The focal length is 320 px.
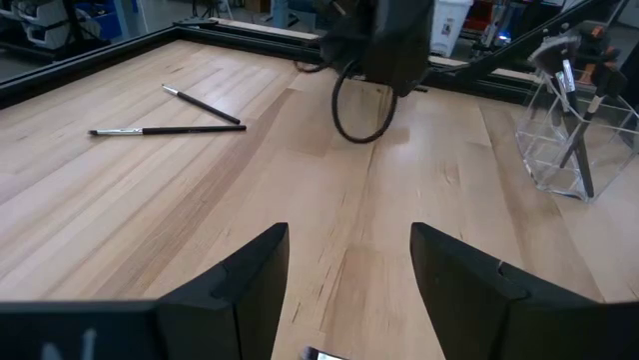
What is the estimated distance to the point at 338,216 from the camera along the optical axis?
26.4 cm

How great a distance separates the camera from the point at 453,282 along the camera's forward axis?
78mm

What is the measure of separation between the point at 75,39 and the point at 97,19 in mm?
250

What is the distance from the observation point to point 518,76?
543mm

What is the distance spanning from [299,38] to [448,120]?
0.32 metres

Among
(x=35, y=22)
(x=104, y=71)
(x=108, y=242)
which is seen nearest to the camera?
(x=108, y=242)

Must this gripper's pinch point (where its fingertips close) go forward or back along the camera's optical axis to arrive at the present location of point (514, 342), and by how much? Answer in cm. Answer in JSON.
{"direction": "back", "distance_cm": 5.2}

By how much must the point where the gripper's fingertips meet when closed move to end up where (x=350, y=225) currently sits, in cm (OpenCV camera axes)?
(1.3, 1.5, 14.8)

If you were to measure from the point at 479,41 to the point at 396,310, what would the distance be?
3.85 m

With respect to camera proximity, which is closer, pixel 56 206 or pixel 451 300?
pixel 451 300

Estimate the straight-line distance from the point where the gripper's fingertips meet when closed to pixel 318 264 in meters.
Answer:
0.12

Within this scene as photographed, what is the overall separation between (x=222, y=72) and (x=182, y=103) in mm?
113

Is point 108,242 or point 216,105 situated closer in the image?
point 108,242

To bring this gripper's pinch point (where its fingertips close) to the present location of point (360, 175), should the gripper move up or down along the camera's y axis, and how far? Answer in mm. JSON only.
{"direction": "up", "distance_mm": 26}

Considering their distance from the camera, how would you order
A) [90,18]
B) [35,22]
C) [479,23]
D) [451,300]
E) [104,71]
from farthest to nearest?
[479,23] → [90,18] → [35,22] → [104,71] → [451,300]

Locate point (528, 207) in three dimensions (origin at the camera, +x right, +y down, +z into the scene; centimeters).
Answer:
(19.3, 2.3, 30.0)

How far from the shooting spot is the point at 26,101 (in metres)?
0.35

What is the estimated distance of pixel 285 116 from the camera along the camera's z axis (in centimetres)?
38.9

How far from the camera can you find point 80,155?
288 mm

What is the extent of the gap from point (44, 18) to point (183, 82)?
2.52 metres

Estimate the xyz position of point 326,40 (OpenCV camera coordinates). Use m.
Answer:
(0.005, -0.154, 0.350)

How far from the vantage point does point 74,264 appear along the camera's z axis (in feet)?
0.67

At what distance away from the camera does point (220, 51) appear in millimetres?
544

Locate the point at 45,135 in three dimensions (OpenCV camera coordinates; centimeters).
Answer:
(-26.6, -4.5, 30.7)

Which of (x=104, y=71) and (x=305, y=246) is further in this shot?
(x=104, y=71)

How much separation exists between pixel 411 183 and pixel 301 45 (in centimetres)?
38.1

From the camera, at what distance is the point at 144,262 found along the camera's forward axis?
0.21 m
